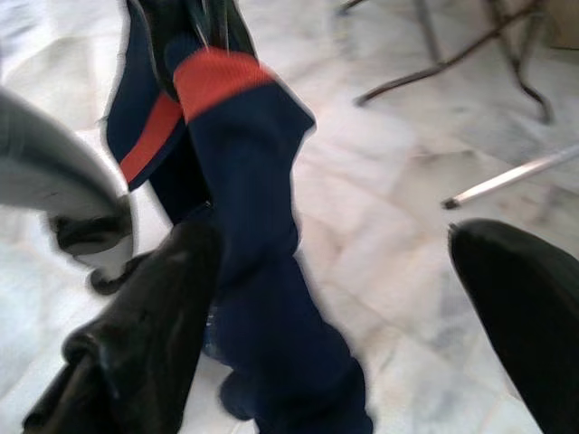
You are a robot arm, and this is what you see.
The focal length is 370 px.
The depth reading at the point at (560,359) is 0.069 m.
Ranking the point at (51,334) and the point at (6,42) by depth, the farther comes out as the point at (6,42).
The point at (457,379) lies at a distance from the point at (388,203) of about 0.421 m.
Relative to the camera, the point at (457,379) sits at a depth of 0.777 m.
